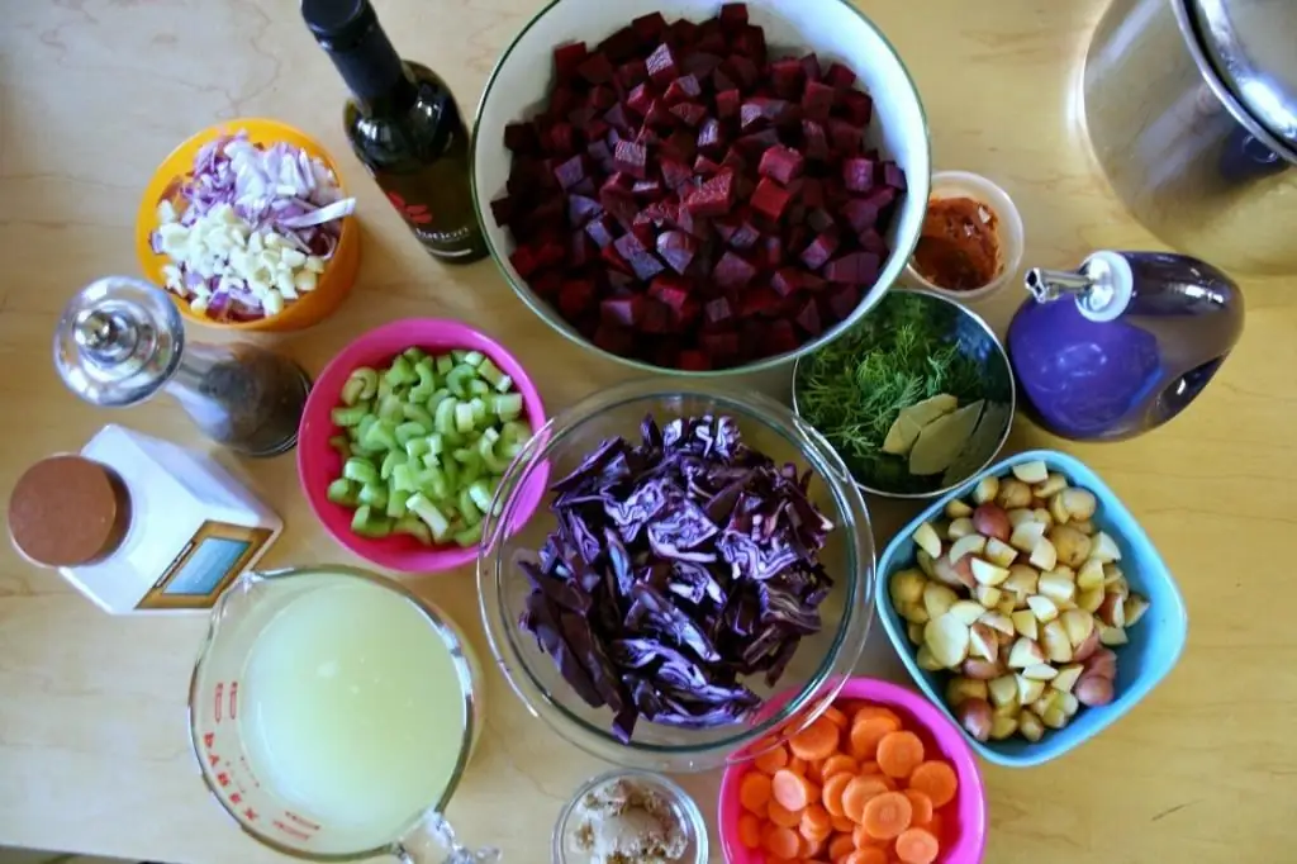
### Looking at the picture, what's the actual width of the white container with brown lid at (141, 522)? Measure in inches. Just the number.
3.6

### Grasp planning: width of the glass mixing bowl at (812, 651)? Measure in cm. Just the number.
21.0

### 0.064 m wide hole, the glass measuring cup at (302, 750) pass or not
no

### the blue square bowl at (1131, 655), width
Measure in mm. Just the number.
157

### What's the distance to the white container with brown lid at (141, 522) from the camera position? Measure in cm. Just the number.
76.3

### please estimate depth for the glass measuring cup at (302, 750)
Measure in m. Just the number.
0.779

